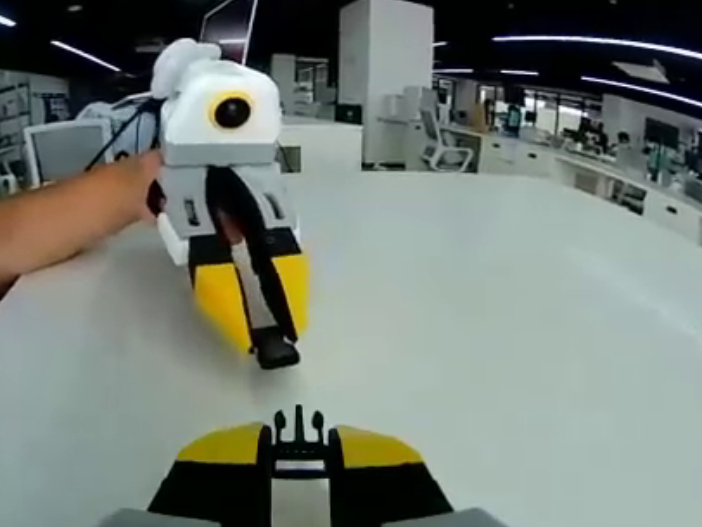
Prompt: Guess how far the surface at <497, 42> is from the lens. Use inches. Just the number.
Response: 182.3

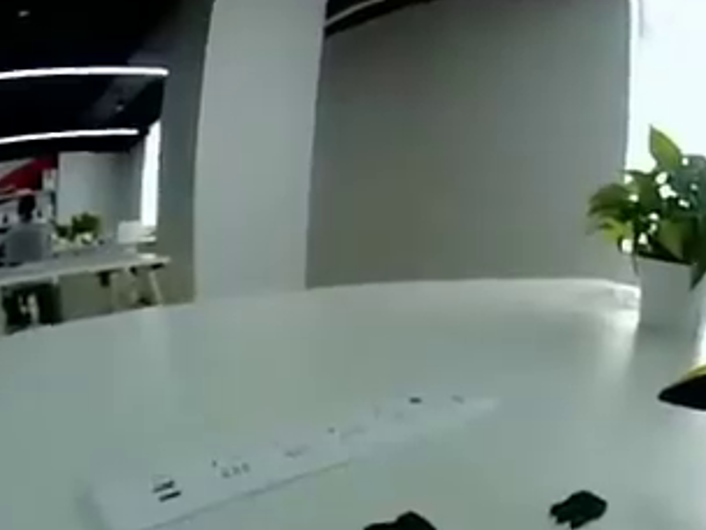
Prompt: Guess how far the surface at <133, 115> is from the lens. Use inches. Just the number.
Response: 221.8

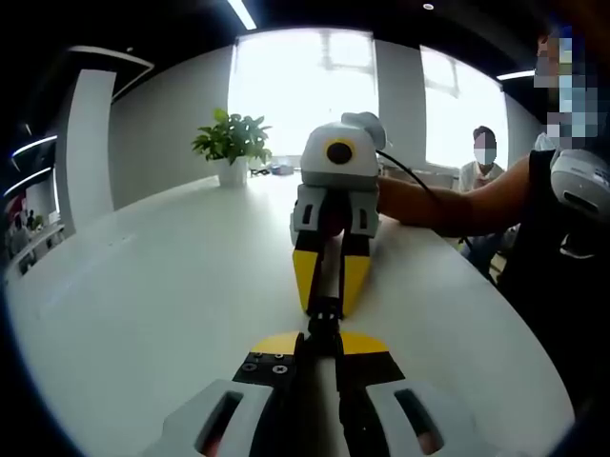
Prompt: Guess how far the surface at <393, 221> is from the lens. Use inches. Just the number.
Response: 14.1

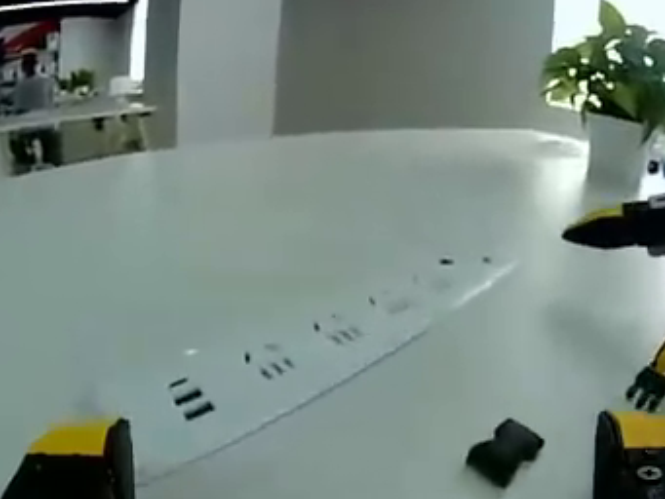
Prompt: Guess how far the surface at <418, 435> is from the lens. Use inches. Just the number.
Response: 6.0

